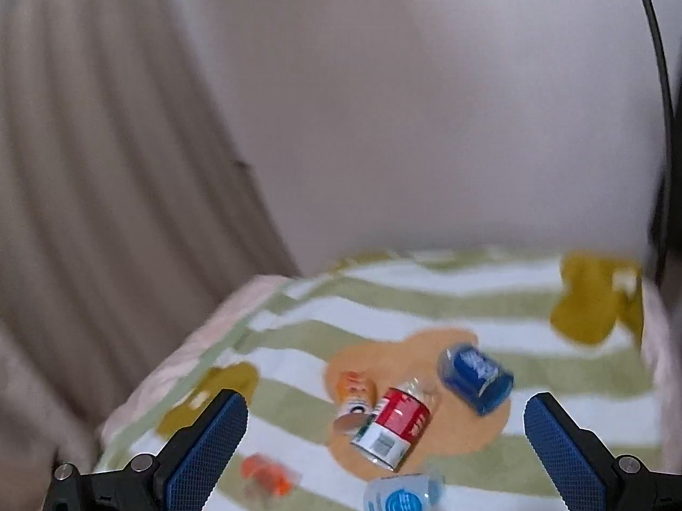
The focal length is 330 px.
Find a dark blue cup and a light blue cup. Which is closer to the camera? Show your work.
Dark blue cup: at (477, 379), depth ≈ 36.1 cm
Light blue cup: at (404, 502), depth ≈ 27.4 cm
Compare the depths: 27.4 < 36.1
Closer to the camera: light blue cup
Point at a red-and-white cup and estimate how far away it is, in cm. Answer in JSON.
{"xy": [394, 427], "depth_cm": 36.0}
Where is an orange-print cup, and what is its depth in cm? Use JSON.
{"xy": [353, 387], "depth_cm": 43.4}
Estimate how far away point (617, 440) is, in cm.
27.9
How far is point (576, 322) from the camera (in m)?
0.424
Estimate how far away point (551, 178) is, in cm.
60.9
